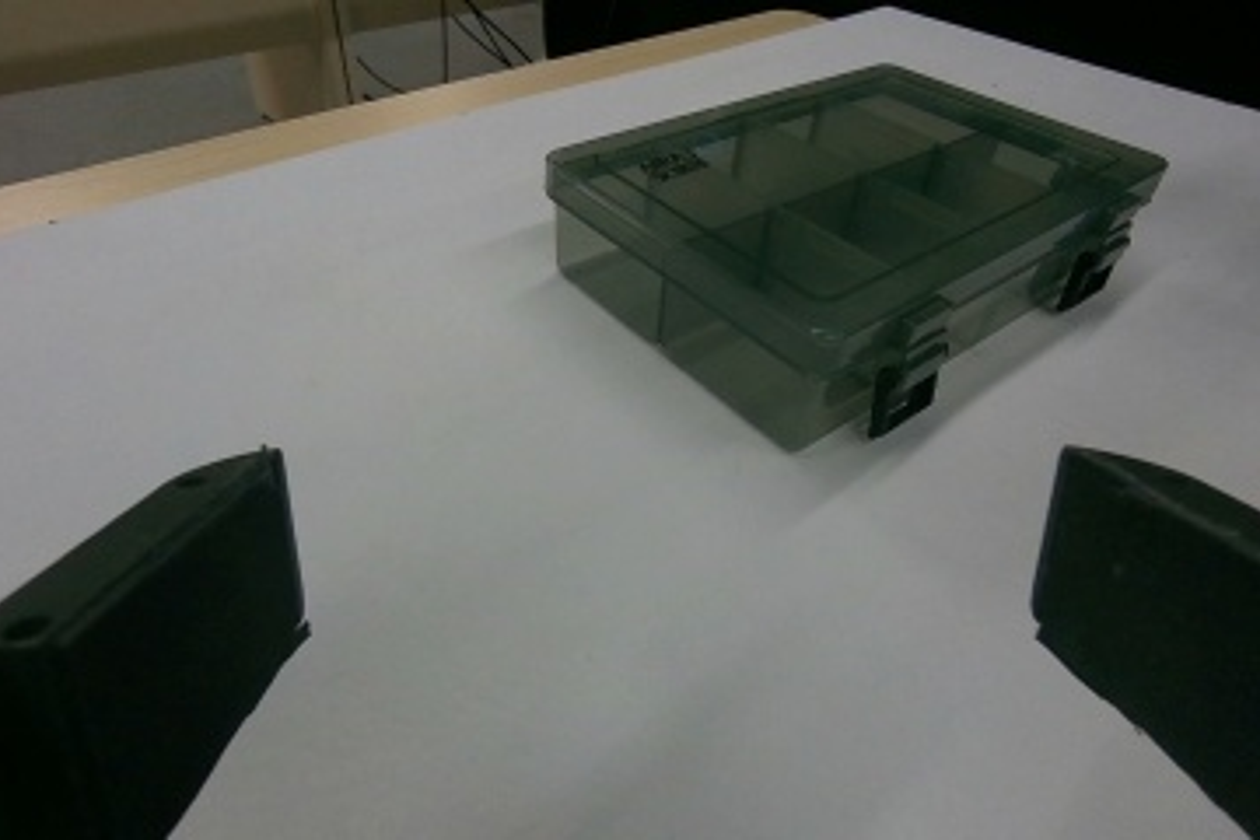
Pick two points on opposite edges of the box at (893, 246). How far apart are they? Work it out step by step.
Real span ≈ 21.0 cm
Edges: (620, 317), (1159, 178)
Span in the image = sqrt((1159 - 620)^2 + (317 - 178)^2) = 557 px
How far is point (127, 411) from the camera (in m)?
0.23
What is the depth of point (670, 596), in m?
0.19
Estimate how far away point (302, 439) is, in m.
0.23
